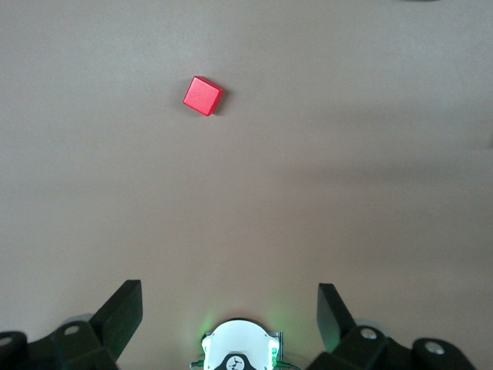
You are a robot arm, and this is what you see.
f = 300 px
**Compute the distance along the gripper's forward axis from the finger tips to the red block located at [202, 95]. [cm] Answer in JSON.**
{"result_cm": 34.5}

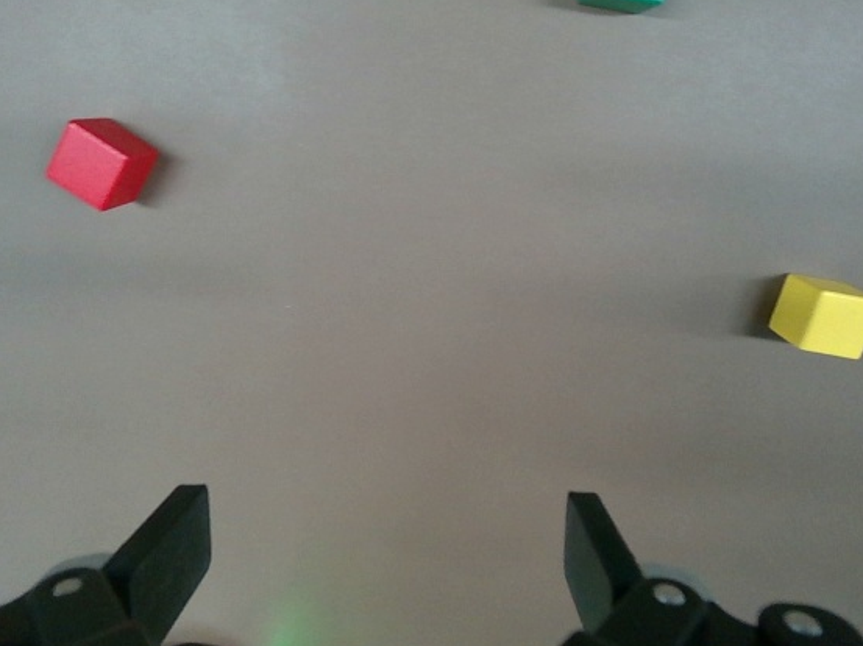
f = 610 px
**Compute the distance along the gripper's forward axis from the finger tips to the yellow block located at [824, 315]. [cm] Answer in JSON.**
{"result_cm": 29.6}

